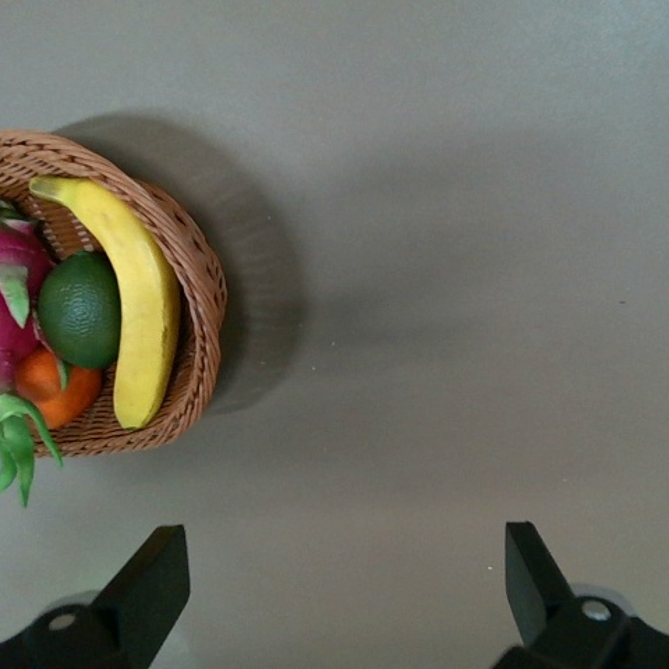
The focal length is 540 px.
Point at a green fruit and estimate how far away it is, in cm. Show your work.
Location: (80, 307)
Edge pixels: (79, 252), (79, 365)
Size in the image = 365 - 252 = 113 px
True size ≈ 8.2 cm
Distance from the camera = focal length × true size / size in the image = 540 × 8.2 / 113 = 39.2 cm
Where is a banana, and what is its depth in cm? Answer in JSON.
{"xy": [145, 275], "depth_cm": 37.2}
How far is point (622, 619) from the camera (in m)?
0.101
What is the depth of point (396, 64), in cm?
32.7
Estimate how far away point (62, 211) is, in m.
0.414
